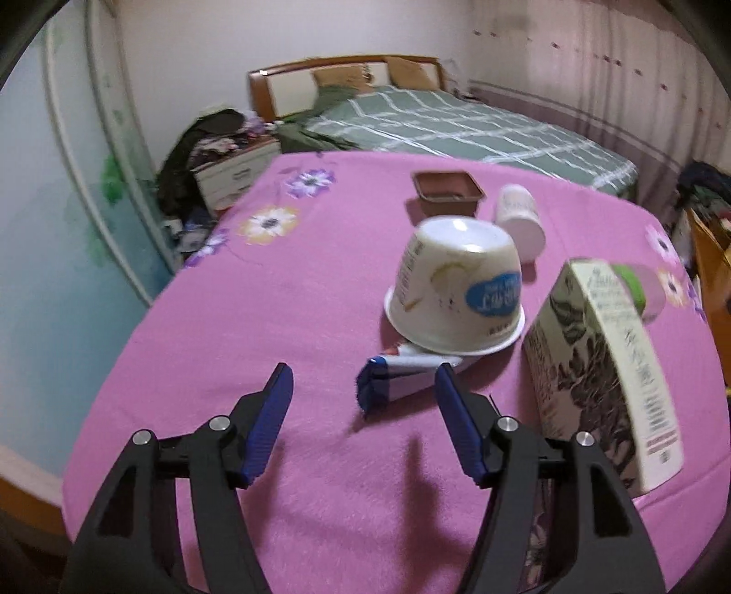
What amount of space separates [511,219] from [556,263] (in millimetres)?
69

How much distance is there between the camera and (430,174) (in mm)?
291

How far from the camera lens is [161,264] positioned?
1214 millimetres

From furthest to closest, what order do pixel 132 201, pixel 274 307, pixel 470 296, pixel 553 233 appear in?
pixel 132 201
pixel 553 233
pixel 274 307
pixel 470 296

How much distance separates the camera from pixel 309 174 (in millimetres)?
349

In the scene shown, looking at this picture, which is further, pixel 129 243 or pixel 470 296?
pixel 129 243

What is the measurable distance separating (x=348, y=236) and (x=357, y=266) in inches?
1.71

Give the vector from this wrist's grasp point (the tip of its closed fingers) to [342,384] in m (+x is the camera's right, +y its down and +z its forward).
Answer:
(-0.013, 0.014, 0.032)

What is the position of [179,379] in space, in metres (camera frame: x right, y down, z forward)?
(-0.133, 0.058, 0.167)

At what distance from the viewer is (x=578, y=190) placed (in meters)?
0.284

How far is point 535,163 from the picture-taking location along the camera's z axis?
851 mm

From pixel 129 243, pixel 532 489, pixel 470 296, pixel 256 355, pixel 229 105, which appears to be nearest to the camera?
pixel 532 489

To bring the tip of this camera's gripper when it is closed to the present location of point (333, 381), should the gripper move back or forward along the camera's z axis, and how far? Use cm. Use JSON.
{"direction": "forward", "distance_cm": 3.3}

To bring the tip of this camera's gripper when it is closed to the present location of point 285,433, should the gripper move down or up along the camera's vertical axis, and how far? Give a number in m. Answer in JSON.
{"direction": "down", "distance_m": 0.039}

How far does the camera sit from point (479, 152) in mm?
915

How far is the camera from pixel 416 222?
0.883 feet

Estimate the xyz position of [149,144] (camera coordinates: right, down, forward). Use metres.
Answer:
(-1.530, -1.110, 1.339)

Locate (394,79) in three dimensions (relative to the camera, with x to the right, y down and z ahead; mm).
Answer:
(276, -1925, 1898)

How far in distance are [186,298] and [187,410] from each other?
0.383 feet

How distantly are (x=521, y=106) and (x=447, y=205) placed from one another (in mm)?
3133

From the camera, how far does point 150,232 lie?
113.7cm

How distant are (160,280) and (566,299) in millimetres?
1488

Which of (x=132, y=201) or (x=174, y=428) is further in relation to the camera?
(x=132, y=201)

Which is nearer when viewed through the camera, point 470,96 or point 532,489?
point 532,489

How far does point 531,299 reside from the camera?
0.190 m

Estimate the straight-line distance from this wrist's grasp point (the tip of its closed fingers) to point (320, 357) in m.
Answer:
0.053

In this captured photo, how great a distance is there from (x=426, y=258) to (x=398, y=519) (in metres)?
0.134
